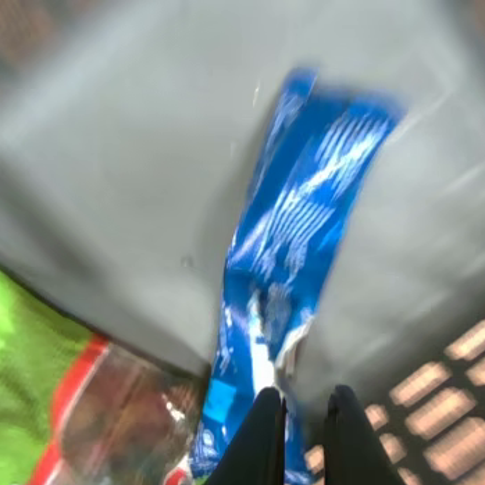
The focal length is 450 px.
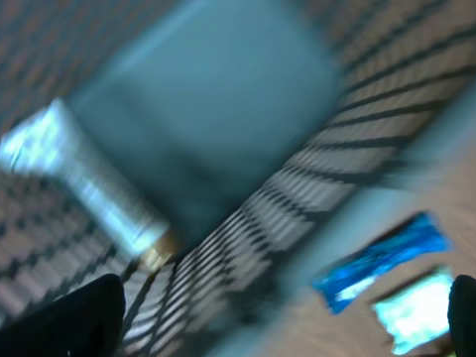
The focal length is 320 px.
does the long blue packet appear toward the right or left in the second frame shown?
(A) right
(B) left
(A)
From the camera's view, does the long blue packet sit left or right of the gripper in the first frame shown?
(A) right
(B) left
(A)
